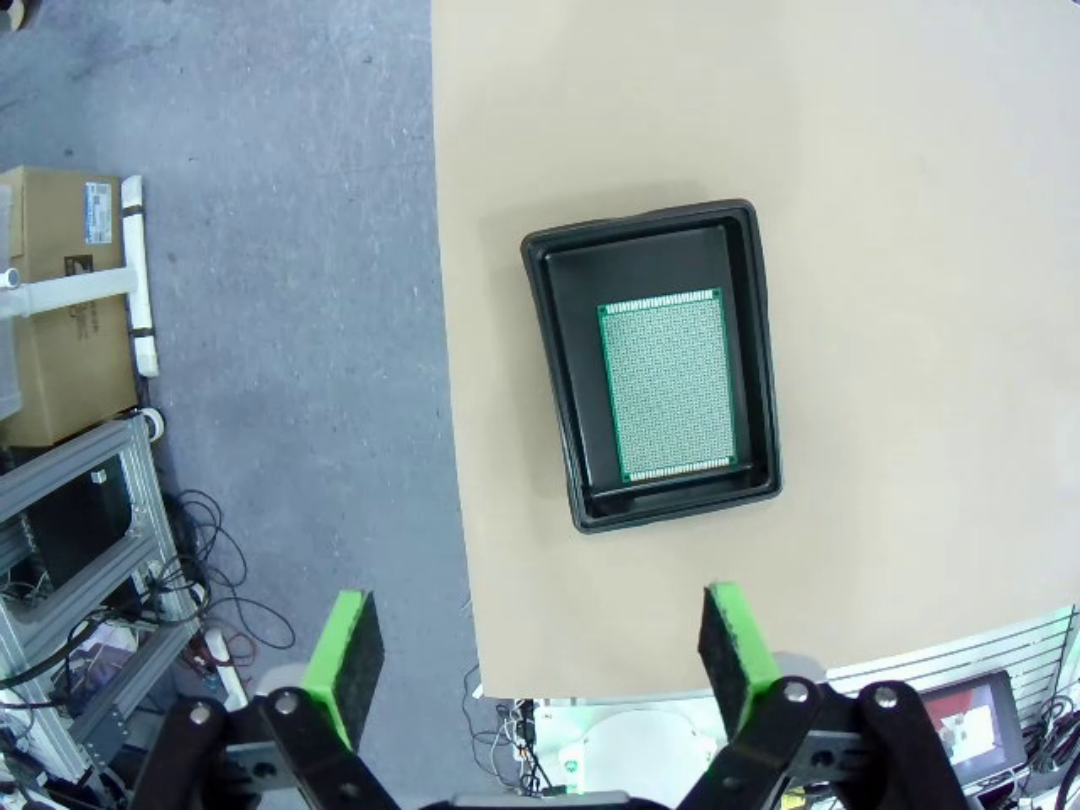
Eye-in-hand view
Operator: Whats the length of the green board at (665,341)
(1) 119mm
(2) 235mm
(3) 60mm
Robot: 1
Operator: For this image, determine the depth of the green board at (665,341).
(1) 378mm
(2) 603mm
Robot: 1
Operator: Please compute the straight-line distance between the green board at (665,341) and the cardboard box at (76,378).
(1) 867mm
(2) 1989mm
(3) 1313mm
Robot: 3
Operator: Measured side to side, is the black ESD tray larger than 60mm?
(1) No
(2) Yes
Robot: 2
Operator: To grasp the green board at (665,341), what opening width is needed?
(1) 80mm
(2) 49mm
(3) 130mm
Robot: 1
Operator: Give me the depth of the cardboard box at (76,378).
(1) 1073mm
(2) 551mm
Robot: 1
